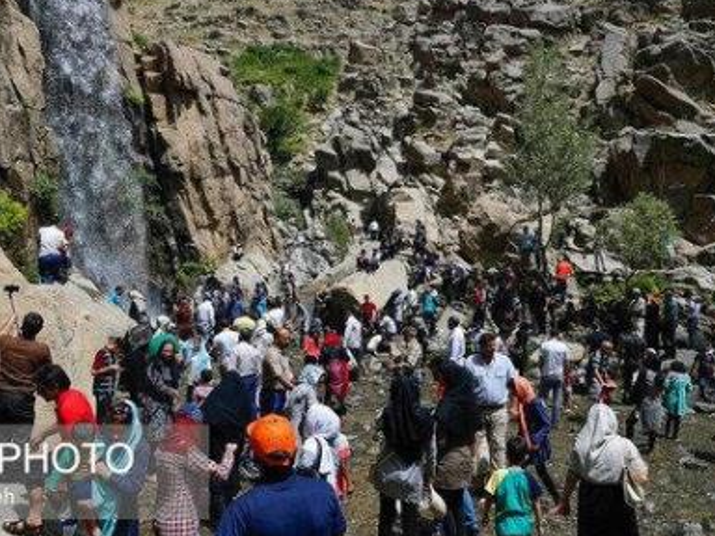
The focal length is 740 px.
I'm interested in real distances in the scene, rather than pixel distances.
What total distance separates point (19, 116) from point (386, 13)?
137ft

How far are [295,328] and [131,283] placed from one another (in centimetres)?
574

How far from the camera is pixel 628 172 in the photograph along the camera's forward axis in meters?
34.1

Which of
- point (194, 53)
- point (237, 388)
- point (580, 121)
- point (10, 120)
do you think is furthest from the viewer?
point (580, 121)

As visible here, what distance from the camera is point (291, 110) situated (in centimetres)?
3613

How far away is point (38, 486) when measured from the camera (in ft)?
20.3

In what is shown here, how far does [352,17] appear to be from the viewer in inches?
2072

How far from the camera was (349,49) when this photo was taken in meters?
44.8

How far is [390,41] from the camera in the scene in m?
48.7

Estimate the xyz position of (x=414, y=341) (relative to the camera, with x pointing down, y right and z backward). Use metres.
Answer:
(1.56, 1.21, -15.70)

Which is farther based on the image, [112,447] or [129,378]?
[129,378]

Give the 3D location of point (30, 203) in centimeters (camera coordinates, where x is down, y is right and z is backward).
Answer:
(-148, -749, -1717)

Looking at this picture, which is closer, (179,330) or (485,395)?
(485,395)

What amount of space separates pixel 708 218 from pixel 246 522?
32410 mm

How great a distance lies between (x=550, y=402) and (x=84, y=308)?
7.53 m

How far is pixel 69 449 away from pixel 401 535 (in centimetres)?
312

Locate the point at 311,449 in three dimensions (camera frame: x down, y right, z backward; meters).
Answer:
(1.46, -0.37, -5.99)

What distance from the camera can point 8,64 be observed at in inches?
706

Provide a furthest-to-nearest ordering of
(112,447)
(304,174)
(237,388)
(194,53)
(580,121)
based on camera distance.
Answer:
(580,121)
(304,174)
(194,53)
(237,388)
(112,447)

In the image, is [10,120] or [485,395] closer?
[485,395]

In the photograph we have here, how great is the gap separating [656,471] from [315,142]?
89.9 feet

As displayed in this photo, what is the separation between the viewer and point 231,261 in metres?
25.3

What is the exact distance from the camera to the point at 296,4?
52.8m
